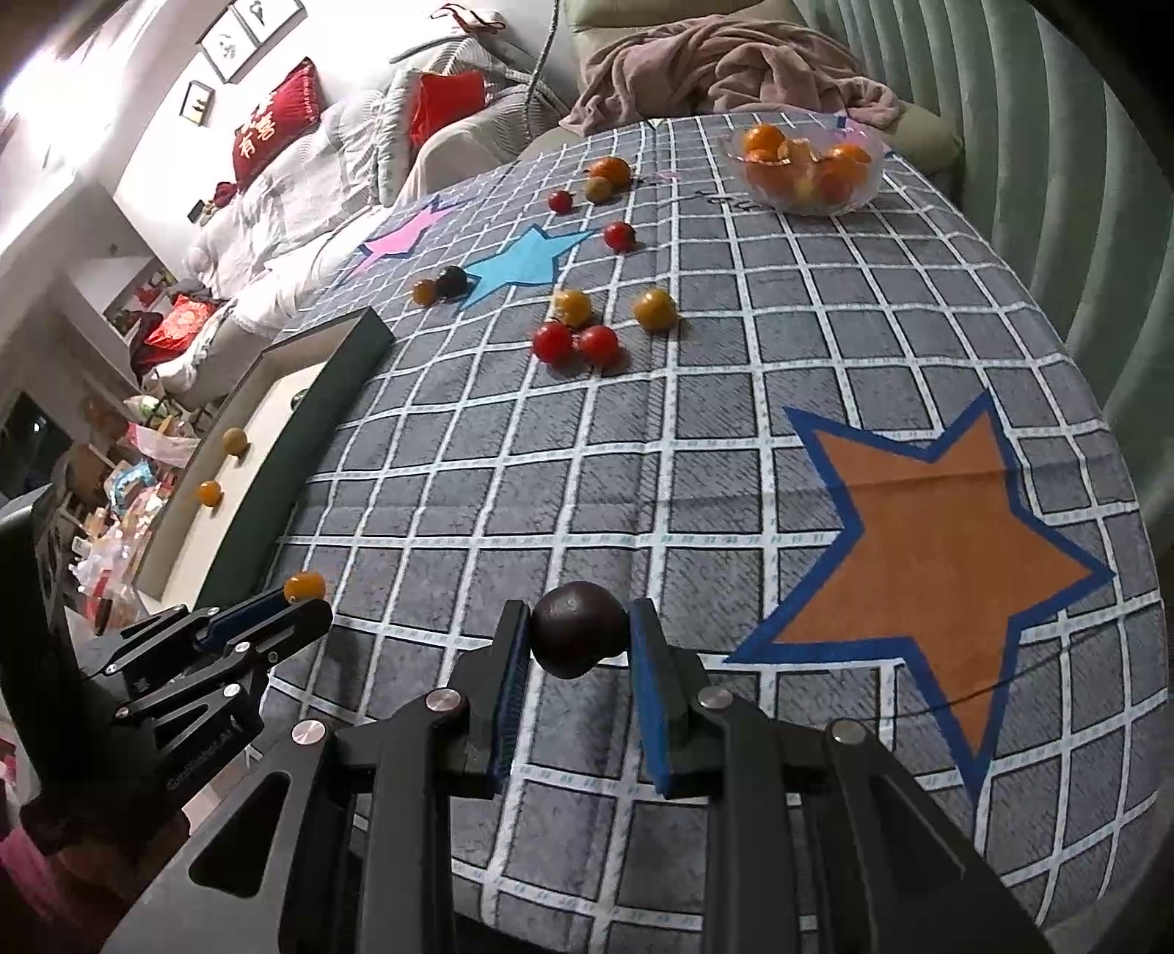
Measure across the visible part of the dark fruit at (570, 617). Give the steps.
Real span ≈ 2.3 cm
Edges: (555, 589), (596, 663)
Span in pixels = √((596 − 555)² + (663 − 589)²) = 85 px
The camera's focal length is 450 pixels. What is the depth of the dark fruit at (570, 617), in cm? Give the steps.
Distance = focal length × real span ÷ span in pixels = 450 × 2.3 ÷ 85 = 12.2 cm
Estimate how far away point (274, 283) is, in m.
1.290
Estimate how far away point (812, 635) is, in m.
0.124
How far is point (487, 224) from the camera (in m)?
0.405
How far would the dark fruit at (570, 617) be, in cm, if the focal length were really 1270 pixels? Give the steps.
Distance = focal length × real span ÷ span in pixels = 1270 × 2.3 ÷ 85 = 34.4 cm
